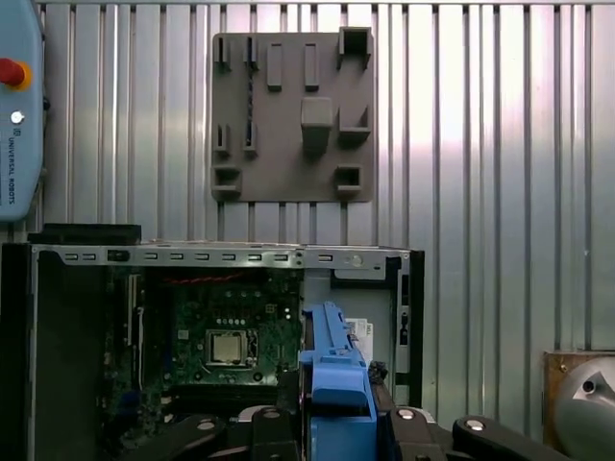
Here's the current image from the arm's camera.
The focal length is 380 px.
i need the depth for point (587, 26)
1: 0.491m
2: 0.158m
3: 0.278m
1
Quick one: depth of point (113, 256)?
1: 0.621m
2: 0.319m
2
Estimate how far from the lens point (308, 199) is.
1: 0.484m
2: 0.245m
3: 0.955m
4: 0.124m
1
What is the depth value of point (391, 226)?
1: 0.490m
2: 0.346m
1
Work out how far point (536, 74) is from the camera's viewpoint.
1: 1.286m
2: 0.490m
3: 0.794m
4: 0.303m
2
